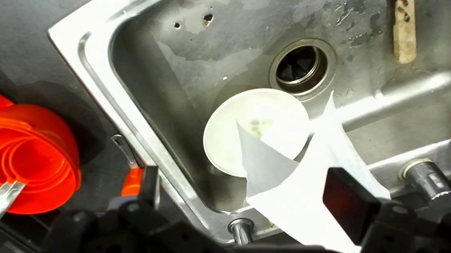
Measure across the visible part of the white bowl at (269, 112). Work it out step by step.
Physical size: about 17.4 cm
Edges: (204, 149), (306, 110)
Size in pixels = sqrt((306 - 204)^2 + (149 - 110)^2) = 109 px
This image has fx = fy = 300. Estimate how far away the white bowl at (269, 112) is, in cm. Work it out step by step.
Depth = focal length * physical size / size in pixels = 300 * 17.4 / 109 = 47.9 cm
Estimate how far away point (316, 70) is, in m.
0.547
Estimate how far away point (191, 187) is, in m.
0.488
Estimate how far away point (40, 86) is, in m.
0.371
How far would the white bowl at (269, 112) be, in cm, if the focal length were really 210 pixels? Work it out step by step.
Depth = focal length * physical size / size in pixels = 210 * 17.4 / 109 = 33.5 cm
